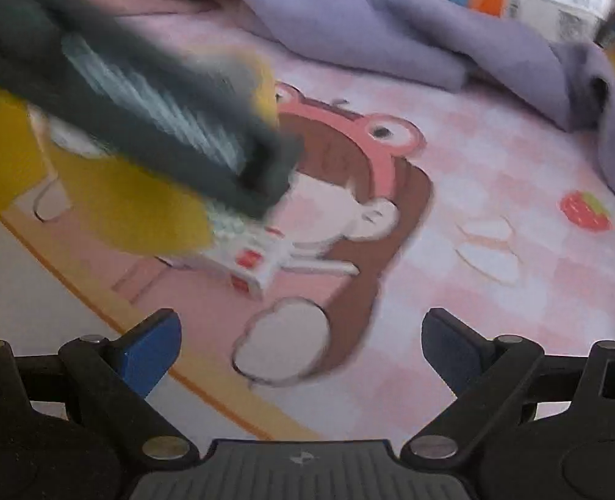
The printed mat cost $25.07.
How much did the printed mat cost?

The printed mat cost $25.07.

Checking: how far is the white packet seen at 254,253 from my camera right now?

8 inches or so.

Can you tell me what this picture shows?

A robot gripper's view of a pink checked surface printed with a cartoon girl, with a small white box, blurry yellow and dark objects and a bunched purple-grey cloth on or above it.

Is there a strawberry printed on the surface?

Yes, there is a small red strawberry printed near the right edge.

